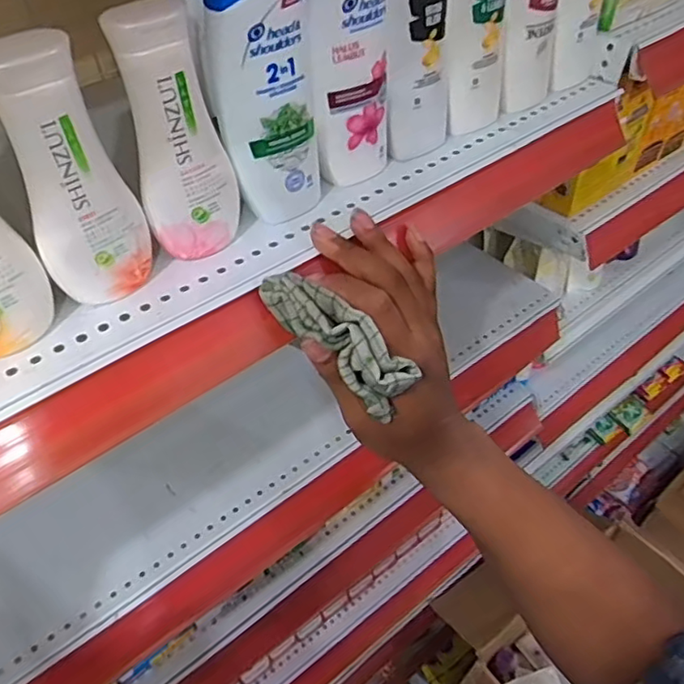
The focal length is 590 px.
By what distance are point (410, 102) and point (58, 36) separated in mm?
226

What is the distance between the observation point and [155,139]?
30.9 centimetres

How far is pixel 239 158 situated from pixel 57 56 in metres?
0.113

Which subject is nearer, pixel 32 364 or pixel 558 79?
pixel 32 364

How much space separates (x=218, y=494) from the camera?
521 mm

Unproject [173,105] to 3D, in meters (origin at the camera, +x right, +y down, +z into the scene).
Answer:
(-0.086, -0.120, 0.300)

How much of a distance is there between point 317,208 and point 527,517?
261 mm

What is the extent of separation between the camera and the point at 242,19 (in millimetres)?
297

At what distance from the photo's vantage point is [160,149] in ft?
1.027

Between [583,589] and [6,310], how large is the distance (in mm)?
410

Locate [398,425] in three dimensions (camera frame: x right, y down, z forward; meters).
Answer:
(0.035, 0.052, 0.369)

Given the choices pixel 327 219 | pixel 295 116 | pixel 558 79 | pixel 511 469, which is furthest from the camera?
pixel 558 79

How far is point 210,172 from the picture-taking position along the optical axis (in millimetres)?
335

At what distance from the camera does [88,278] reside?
0.326m

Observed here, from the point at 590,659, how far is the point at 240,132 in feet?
1.396

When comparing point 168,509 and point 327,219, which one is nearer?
point 327,219

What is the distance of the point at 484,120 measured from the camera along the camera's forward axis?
1.505ft

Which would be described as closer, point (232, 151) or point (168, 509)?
point (232, 151)

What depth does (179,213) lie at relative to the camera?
341mm

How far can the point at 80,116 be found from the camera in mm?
274

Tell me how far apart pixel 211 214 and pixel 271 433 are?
10.33 inches

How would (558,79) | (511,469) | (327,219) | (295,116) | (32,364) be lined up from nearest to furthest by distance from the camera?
(32,364) < (295,116) < (327,219) < (511,469) < (558,79)

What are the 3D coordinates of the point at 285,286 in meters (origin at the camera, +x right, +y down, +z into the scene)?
(-0.033, -0.032, 0.342)
